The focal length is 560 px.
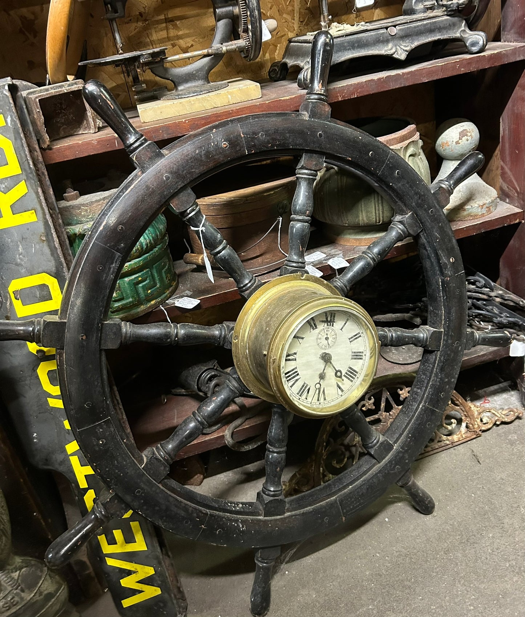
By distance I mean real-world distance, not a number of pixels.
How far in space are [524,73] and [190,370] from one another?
1.23 meters

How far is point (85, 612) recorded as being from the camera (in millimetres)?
1468

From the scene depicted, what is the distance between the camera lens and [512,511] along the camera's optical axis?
150 centimetres

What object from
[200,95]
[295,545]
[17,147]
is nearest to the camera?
[17,147]

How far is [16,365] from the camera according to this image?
3.94 ft

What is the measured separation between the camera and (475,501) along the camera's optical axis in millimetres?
1553

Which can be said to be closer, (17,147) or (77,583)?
(17,147)

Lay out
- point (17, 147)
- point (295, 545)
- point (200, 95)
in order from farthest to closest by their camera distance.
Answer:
point (295, 545) > point (200, 95) > point (17, 147)

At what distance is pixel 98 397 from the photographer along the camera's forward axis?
106 centimetres

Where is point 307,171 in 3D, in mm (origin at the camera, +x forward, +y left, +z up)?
(1161, -93, 286)

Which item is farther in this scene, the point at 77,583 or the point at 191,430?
the point at 77,583

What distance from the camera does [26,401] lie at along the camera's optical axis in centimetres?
123

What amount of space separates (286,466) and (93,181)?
3.36ft

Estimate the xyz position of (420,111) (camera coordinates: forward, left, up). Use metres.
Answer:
(1.89, -0.54, 0.67)

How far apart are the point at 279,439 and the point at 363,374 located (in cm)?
26

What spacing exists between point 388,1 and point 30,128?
119 centimetres

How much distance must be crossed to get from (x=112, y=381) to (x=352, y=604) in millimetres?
794

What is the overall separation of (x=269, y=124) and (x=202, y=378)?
0.76 m

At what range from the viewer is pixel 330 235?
162cm

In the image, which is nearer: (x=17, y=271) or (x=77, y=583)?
(x=17, y=271)

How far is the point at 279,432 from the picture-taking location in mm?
1235

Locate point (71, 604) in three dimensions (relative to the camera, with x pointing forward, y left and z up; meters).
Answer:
(1.50, 0.51, -0.80)

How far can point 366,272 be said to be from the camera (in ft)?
4.05
